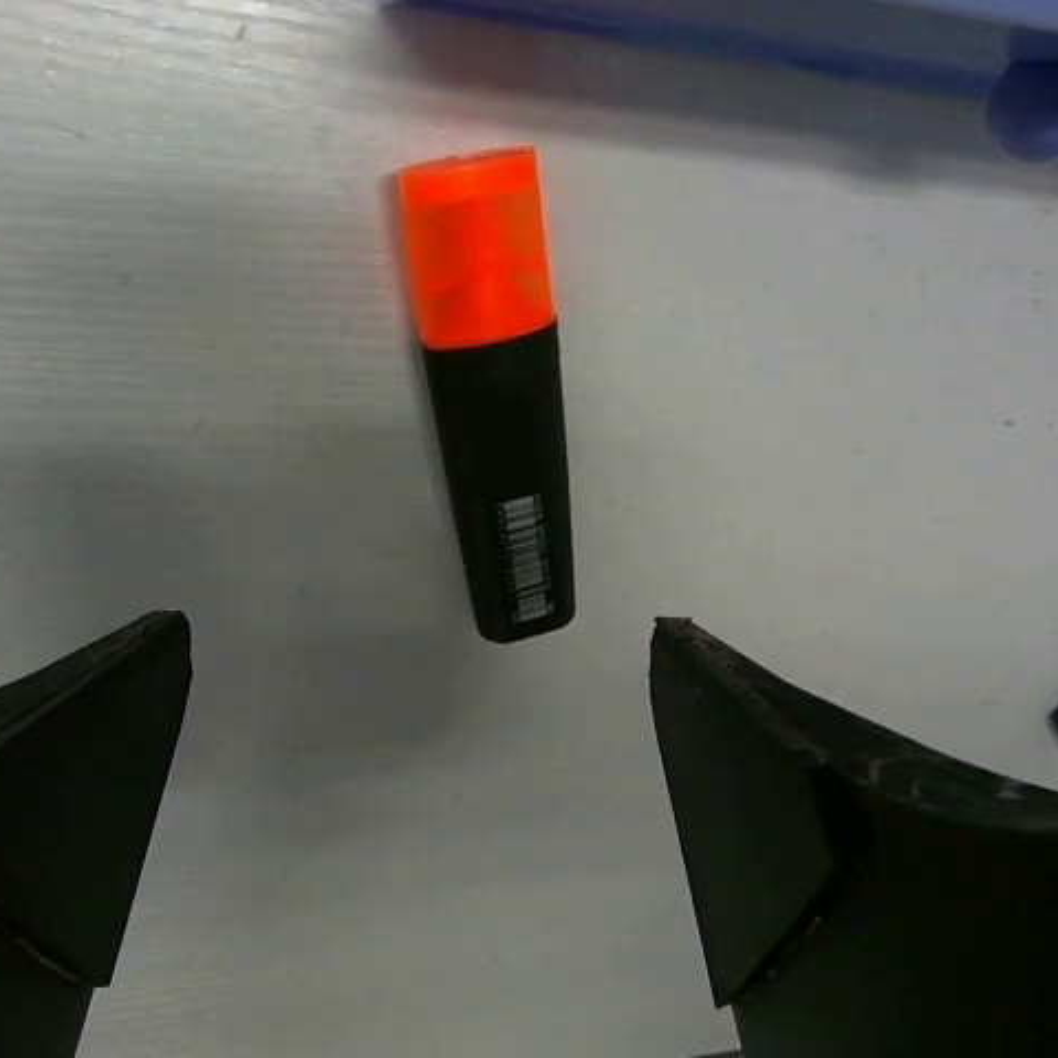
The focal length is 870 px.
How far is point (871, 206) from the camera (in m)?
0.188
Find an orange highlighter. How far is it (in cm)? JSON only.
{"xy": [470, 210], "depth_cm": 15.5}
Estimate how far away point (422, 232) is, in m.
0.160
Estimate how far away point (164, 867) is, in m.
0.222
